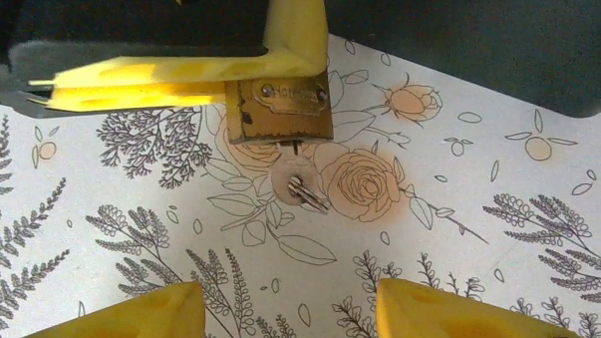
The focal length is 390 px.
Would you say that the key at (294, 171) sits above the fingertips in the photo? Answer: yes
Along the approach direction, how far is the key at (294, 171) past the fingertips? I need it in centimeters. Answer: approx. 5.8 cm
